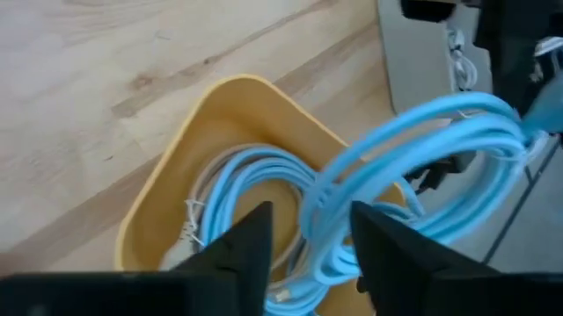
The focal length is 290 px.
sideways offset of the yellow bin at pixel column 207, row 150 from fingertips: left by 7.3 cm
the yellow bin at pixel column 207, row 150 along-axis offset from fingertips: 12.5 cm
